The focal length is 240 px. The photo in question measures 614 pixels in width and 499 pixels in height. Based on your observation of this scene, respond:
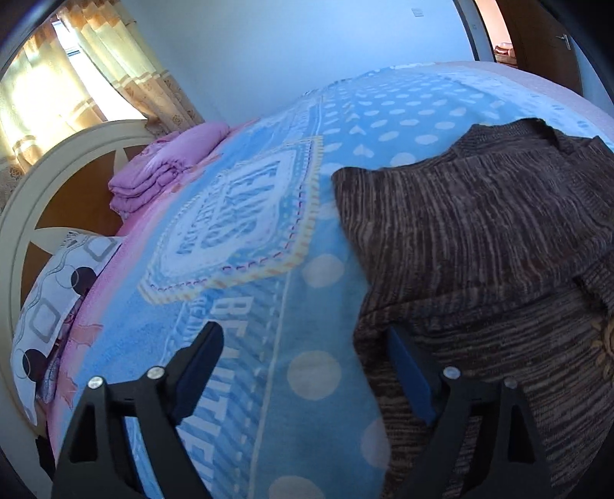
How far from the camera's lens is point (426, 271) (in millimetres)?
116

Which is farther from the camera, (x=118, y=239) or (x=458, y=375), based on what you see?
(x=118, y=239)

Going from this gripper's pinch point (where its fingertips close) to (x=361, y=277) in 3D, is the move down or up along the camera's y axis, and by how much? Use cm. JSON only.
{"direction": "up", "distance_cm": 2.5}

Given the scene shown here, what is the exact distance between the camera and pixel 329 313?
0.455ft

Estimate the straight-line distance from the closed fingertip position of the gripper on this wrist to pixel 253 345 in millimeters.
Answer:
39

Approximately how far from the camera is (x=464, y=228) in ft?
0.40

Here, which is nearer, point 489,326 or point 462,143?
point 489,326

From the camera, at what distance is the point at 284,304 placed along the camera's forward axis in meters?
0.16

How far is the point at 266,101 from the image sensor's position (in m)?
1.72

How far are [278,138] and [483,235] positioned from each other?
455 mm

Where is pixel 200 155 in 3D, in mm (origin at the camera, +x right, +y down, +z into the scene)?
(-379, -408, 775)

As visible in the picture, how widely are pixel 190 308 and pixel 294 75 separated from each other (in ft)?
6.86

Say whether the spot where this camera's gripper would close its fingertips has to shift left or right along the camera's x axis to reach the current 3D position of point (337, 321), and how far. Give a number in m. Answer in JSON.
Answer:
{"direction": "right", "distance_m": 0.022}

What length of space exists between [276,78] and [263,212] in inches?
78.74

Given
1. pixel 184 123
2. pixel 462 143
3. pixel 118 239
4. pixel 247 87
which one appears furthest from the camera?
pixel 247 87

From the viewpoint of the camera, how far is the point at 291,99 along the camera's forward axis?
1692mm

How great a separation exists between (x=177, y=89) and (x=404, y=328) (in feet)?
6.30

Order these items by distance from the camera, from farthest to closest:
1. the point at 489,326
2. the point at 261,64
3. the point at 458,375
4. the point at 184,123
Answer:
the point at 261,64 → the point at 184,123 → the point at 489,326 → the point at 458,375

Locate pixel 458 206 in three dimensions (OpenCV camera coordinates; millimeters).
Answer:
(113, -40, 135)

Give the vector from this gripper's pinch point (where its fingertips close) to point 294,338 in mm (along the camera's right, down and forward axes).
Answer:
(-3, 11, 6)

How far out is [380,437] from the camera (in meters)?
0.08

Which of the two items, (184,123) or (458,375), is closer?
(458,375)

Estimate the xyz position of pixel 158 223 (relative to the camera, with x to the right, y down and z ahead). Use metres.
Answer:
(-0.313, -0.085, 0.449)

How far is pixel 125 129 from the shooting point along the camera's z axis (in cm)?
83.8

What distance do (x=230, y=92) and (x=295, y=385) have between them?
2.32m

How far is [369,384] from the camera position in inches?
3.95

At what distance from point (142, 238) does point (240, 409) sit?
0.48m
